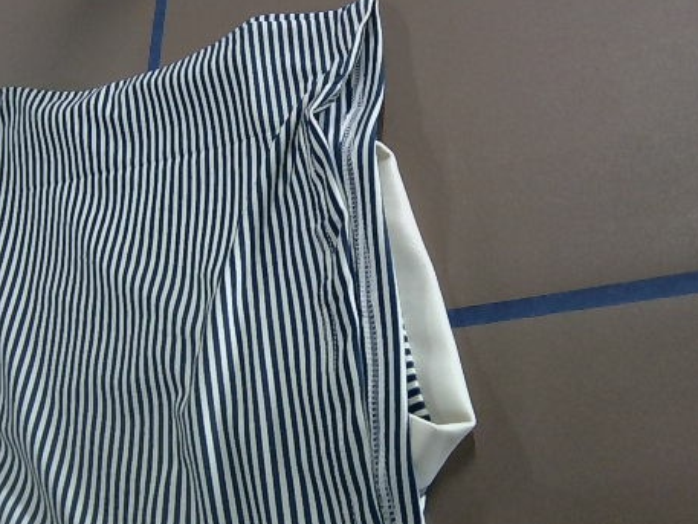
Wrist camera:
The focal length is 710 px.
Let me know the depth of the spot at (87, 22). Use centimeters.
55.6 cm
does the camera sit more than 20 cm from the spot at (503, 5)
yes
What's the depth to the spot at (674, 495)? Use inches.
10.9 in
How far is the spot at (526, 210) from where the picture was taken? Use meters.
0.351 m
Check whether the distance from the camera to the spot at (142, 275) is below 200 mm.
no
